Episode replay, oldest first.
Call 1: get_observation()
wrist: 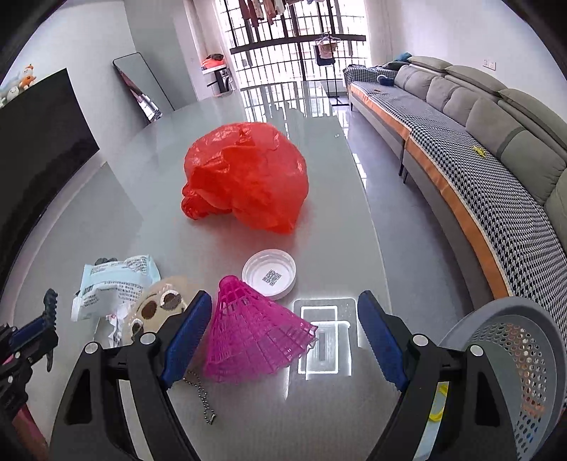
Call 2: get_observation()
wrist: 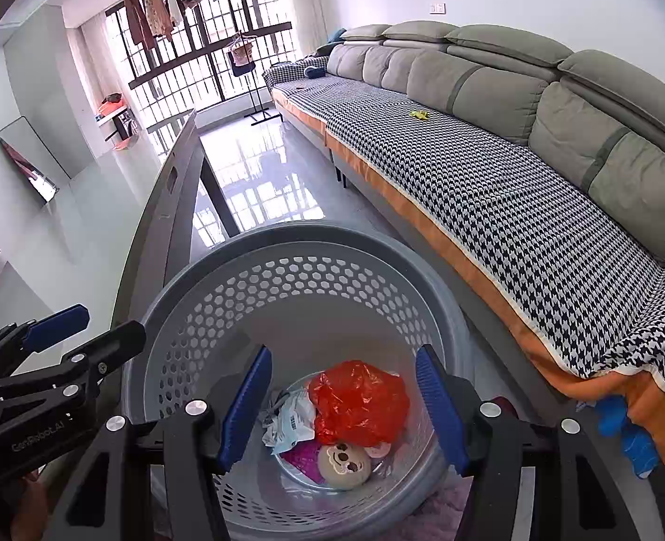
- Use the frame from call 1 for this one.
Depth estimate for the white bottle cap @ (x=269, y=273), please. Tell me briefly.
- The camera is 16.5 centimeters from the white bottle cap @ (x=269, y=273).
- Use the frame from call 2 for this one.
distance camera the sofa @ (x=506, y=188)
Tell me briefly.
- It's 68.5 centimeters away.
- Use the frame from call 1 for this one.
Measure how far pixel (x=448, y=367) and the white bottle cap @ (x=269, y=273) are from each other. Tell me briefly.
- Roughly 13.5 centimeters in a straight line.
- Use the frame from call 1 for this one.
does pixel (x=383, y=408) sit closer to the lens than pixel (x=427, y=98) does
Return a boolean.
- true
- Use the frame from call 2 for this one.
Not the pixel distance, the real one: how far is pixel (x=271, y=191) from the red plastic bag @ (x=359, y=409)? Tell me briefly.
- Estimated: 169.5 centimeters.
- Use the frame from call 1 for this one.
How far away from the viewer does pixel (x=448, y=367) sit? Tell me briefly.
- Estimated at 5.4 centimeters.
